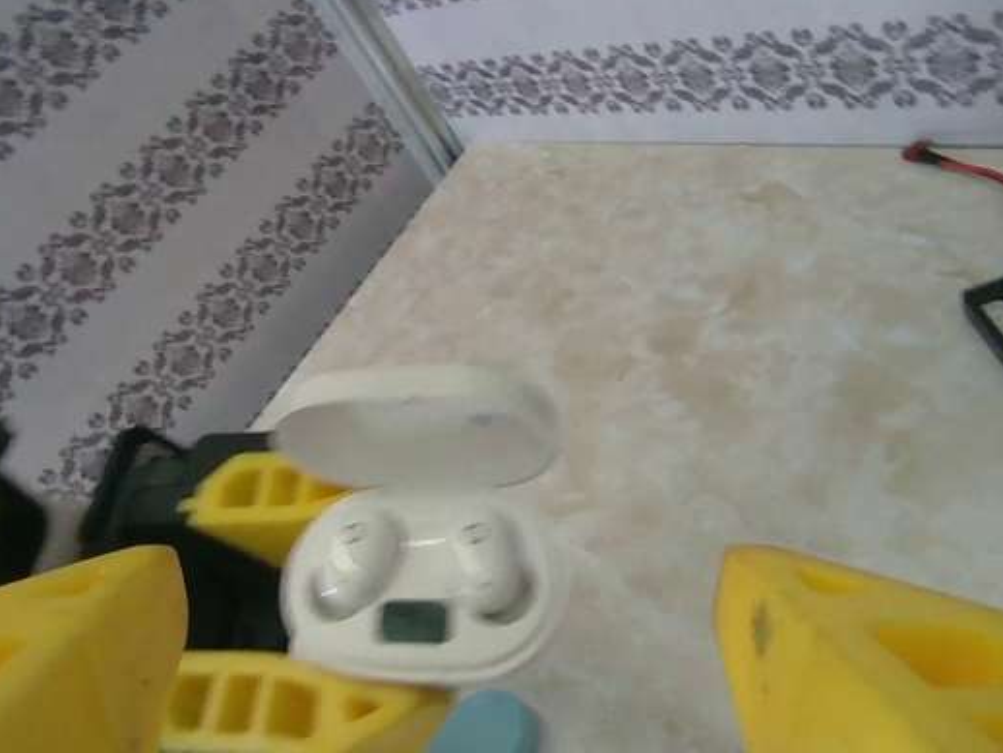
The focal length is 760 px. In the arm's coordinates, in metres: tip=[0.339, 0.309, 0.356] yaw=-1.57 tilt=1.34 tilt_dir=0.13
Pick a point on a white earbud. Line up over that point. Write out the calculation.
White earbud: at (357, 570)
Where the gripper would land: below the image
Offset right in the image ≈ -0.043 m
Offset up in the image ≈ 0.033 m
Image right, in the arm's axes = (cos(yaw), sin(yaw)) = (cos(-1.57), sin(-1.57)) = (0.001, -1.000)
Image up, in the arm's axes = (-sin(yaw), cos(yaw)) = (1.000, 0.001)
Move = offset right × image right + offset up × image up = -0.043 × (0.001, -1.000) + 0.033 × (1.000, 0.001) = (0.033, 0.043) m
Target = tip + move = (0.339, 0.309) + (0.033, 0.043) = (0.372, 0.352) m
Distance to move = √(0.033² + 0.043²) = 0.054 m
Lined up before moving (within 0.02 m)? 0.054 ≥ 0.02, so no
